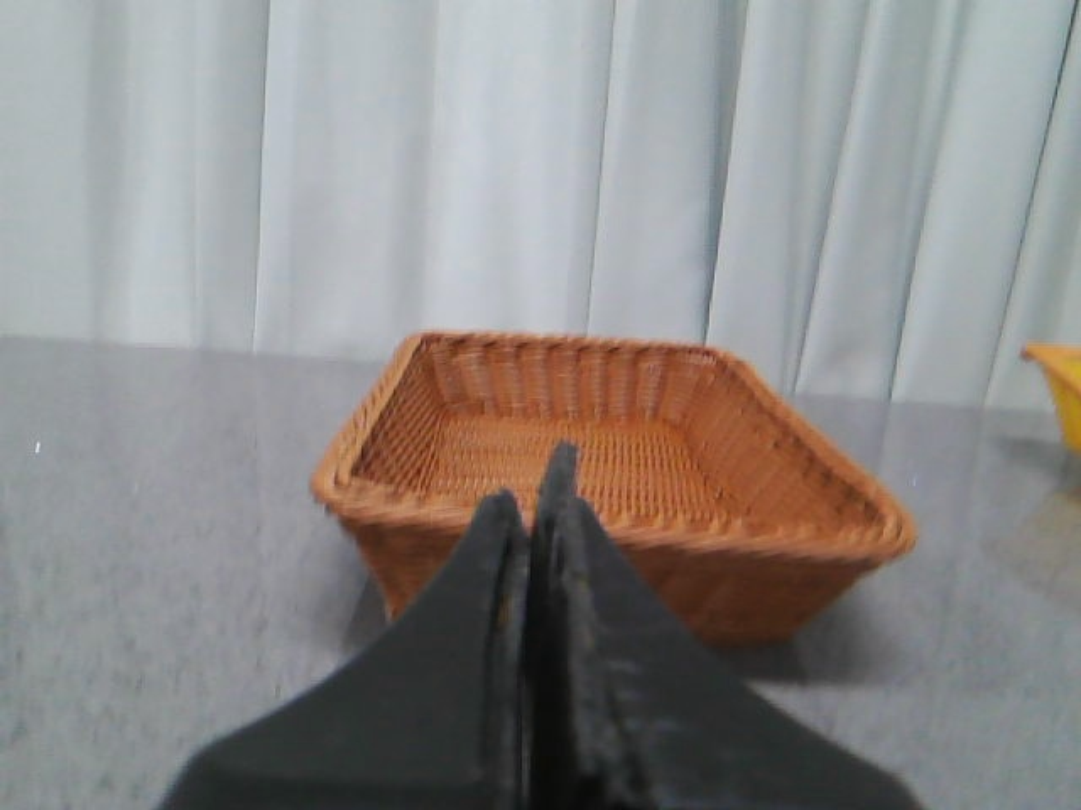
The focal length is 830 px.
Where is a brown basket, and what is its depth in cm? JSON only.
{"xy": [681, 476], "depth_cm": 52.9}
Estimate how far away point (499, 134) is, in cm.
75.5
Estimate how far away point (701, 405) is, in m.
0.593
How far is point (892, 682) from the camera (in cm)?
33.8
